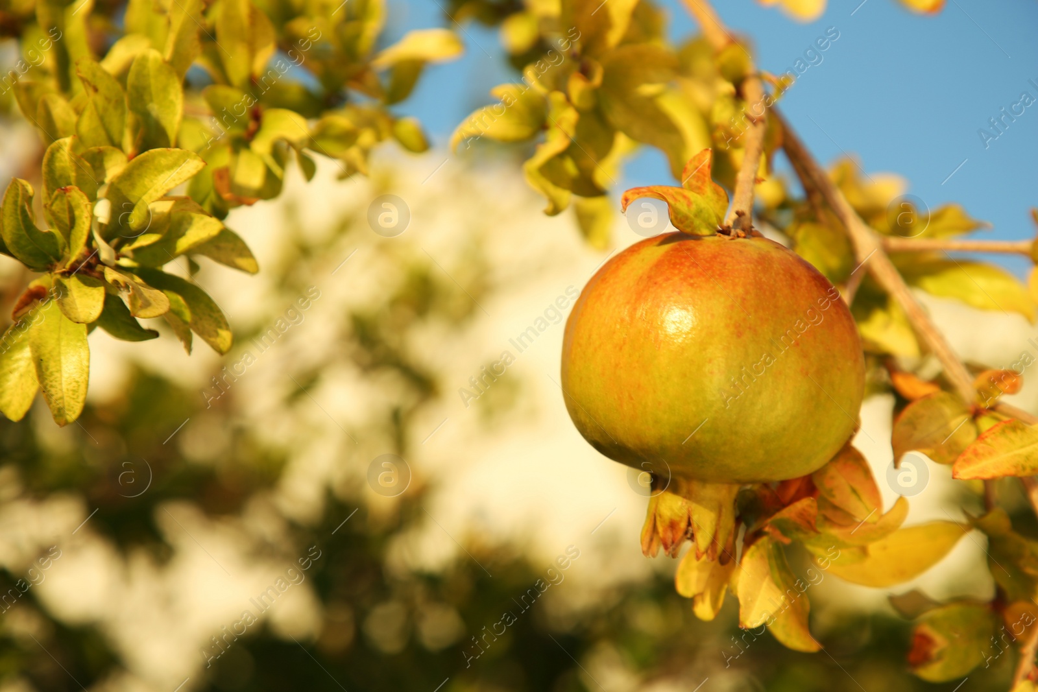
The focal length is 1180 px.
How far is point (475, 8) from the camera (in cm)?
50.3
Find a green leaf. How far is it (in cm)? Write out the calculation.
Location: (902, 555)
Opposite edges: (841, 578), (965, 529)
Size in pixels = sqrt((965 - 841)**2 + (578 - 529)**2) = 133 px
Actual size ~ 4.0 cm
Depth = focal length * actual size / size in pixels = 1180 * 4.0 / 133 = 35.5 cm
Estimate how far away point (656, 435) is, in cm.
29.7
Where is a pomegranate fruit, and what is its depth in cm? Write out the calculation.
Location: (713, 360)
Opposite edges: (564, 339), (863, 383)
Size in pixels = sqrt((863 - 564)**2 + (383 - 339)**2) = 302 px
Actual size ~ 7.6 cm
Depth = focal length * actual size / size in pixels = 1180 * 7.6 / 302 = 29.7 cm
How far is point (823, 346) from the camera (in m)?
0.30
